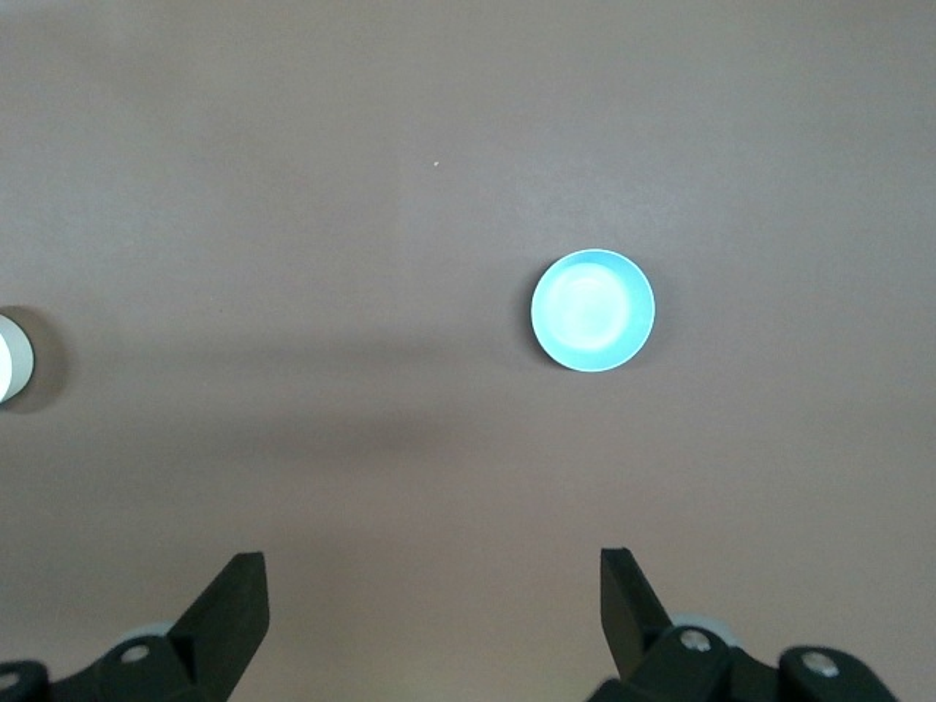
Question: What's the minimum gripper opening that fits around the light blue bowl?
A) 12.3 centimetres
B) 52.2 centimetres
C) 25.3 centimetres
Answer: A)

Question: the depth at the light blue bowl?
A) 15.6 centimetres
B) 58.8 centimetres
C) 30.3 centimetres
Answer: B)

